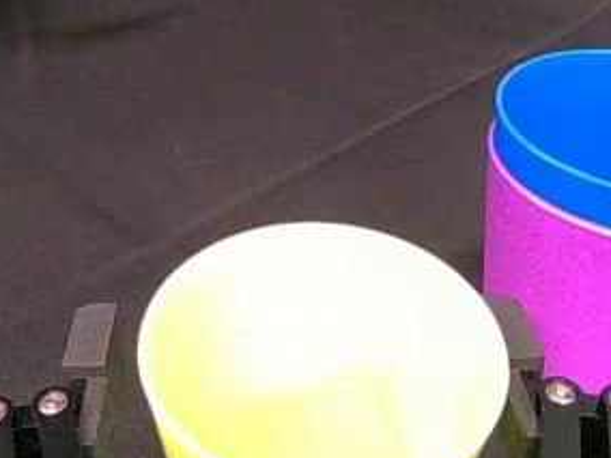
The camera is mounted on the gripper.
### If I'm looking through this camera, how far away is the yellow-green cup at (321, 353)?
It's about 7.5 inches away.

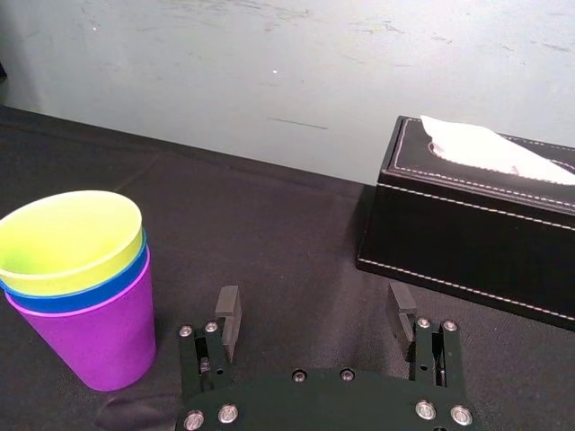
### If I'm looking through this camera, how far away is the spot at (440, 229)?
It's about 10.1 inches away.

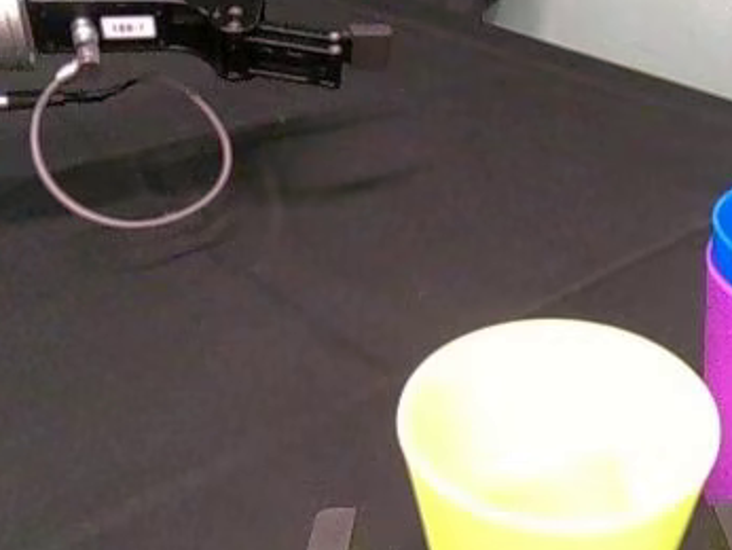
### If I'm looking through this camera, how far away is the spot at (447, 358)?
It's about 7.1 inches away.

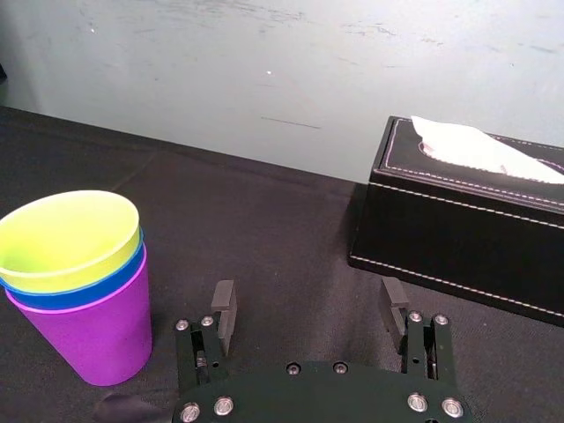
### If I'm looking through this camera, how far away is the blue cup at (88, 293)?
It's about 5.9 inches away.

